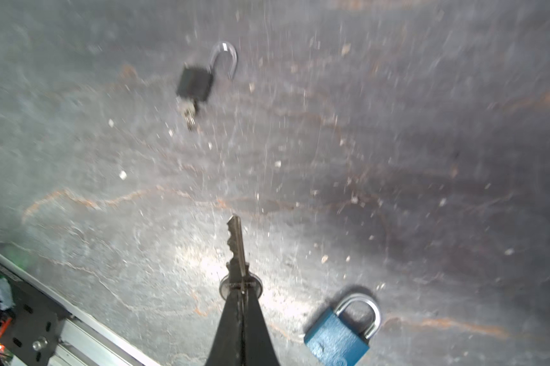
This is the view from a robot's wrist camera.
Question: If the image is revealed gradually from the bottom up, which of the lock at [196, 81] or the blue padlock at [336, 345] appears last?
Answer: the lock

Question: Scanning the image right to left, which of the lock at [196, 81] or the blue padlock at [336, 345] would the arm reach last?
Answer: the lock

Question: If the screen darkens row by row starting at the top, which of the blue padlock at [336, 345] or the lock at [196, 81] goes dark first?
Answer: the lock

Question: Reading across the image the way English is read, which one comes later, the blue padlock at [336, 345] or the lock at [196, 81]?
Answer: the blue padlock

